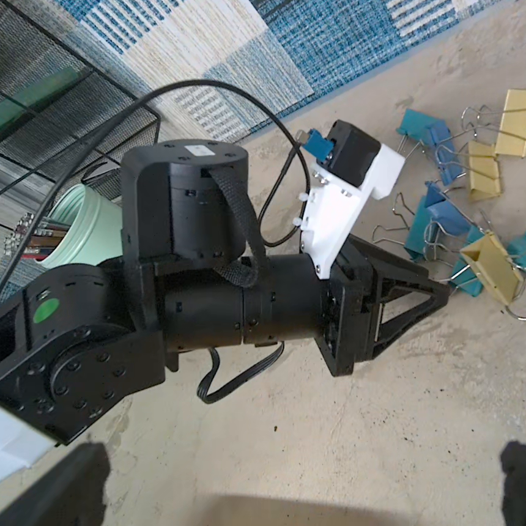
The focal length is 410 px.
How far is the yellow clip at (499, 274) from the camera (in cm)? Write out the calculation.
True span ≈ 5.4 cm
Edges: (475, 241), (516, 297)
Span in the image = √((516 − 475)² + (297 − 241)²) = 69 px
Depth = focal length × true span / span in the image = 410 × 5.4 / 69 = 32.1 cm
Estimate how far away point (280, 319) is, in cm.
27.3
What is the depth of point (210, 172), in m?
0.233
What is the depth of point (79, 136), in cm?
71.8
